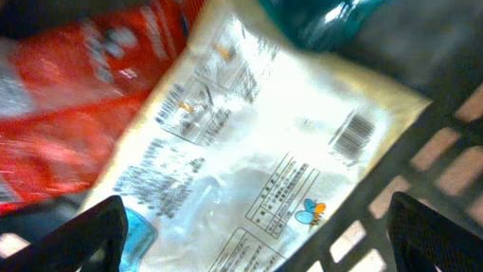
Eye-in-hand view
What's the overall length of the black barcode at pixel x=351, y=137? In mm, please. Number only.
23

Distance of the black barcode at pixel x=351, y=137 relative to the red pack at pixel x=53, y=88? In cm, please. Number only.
14.7

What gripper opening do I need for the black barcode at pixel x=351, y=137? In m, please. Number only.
0.016

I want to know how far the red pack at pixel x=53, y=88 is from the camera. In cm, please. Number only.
14.5

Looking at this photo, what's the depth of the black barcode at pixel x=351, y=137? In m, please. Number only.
0.154

